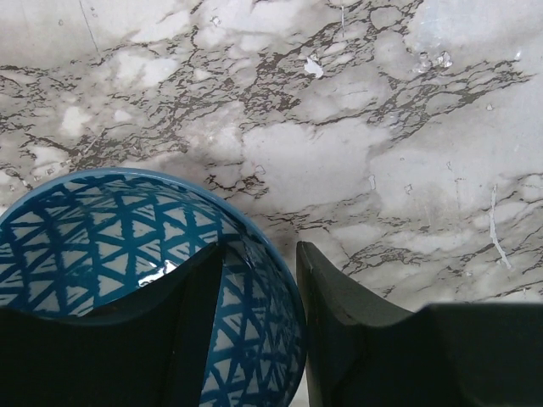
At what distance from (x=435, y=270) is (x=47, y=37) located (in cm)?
20.9

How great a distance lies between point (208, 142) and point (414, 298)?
0.127m

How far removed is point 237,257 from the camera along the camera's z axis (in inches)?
6.06

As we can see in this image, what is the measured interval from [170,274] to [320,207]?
0.079m

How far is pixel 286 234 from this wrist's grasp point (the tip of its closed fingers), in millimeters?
19

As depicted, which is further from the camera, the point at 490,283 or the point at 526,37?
the point at 490,283

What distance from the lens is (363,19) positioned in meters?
0.138

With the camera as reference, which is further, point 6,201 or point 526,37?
point 6,201

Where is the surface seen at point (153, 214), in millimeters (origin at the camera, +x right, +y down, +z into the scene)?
(-54, 3, 149)

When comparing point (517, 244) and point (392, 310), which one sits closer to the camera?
point (392, 310)

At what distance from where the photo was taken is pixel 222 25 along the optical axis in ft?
0.462

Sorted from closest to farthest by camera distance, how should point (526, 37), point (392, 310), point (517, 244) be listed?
point (392, 310) < point (526, 37) < point (517, 244)

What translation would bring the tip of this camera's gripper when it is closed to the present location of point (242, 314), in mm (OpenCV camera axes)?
(-8, 32, 8)

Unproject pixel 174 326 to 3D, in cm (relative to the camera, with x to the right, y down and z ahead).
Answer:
(-2.4, 2.8, 7.8)

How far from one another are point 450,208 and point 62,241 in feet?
0.570

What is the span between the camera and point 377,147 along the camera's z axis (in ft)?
0.493

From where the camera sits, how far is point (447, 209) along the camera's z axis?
0.510 feet

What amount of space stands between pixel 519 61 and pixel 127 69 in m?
0.169

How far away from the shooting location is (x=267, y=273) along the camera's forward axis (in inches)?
5.53

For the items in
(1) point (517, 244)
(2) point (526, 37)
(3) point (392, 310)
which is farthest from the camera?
(1) point (517, 244)

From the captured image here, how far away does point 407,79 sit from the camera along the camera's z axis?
143 mm

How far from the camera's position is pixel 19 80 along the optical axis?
5.88 inches

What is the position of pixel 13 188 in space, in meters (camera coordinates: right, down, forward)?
(-0.129, -0.010, 0.162)

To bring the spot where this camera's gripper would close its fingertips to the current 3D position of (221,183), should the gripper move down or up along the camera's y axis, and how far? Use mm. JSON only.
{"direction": "up", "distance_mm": 30}

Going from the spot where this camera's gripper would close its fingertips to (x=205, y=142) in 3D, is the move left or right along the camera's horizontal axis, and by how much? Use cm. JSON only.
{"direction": "left", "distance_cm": 2.4}

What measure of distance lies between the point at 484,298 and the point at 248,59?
162mm

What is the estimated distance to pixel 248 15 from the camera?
140 millimetres
